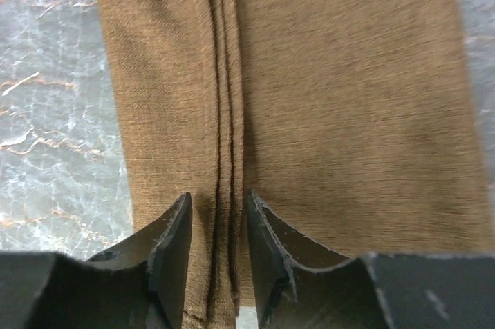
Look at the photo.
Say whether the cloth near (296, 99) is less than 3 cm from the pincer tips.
no

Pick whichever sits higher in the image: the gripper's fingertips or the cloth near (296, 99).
the cloth near (296, 99)

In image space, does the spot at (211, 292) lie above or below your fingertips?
below

